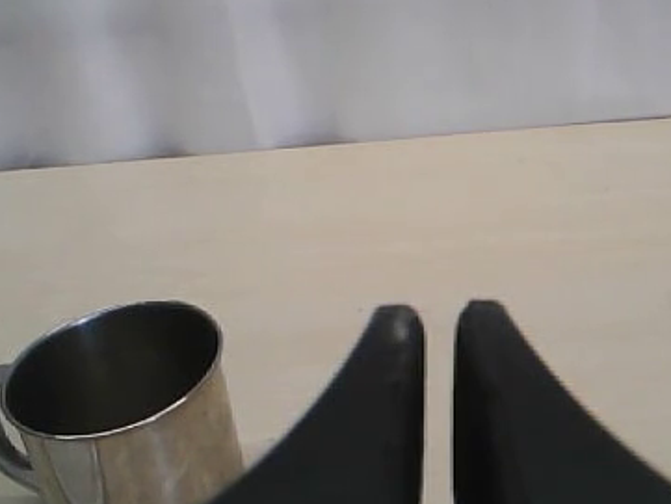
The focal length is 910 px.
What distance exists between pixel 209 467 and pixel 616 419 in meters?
0.181

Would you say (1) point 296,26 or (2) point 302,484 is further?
(1) point 296,26

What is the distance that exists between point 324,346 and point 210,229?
16.5 centimetres

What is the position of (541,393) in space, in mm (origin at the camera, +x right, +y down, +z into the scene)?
(20, 14, 90)

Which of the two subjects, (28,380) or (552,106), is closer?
(28,380)

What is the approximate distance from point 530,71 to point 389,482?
629 mm

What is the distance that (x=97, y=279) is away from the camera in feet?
1.919

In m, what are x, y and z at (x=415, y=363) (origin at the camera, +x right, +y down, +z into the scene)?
(0.009, 0.012, 0.098)

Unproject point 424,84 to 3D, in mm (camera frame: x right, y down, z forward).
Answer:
(67, -127, 683)

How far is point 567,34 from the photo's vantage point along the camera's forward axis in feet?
2.134

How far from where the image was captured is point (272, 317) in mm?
522

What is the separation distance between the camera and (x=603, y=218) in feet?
1.862

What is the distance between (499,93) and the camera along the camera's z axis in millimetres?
681

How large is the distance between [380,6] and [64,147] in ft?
0.921

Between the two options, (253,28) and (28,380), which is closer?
(28,380)

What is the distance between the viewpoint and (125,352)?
1.342 ft

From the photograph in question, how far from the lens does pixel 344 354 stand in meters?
0.485

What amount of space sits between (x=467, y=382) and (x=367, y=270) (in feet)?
1.491

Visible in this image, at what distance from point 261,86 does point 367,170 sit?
10.8 centimetres

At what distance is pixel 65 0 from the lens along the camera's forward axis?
0.676 metres

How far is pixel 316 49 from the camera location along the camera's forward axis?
67.7cm

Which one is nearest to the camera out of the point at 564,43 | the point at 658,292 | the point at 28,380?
the point at 28,380

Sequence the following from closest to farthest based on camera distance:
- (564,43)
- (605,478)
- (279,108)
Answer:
(605,478) < (564,43) < (279,108)
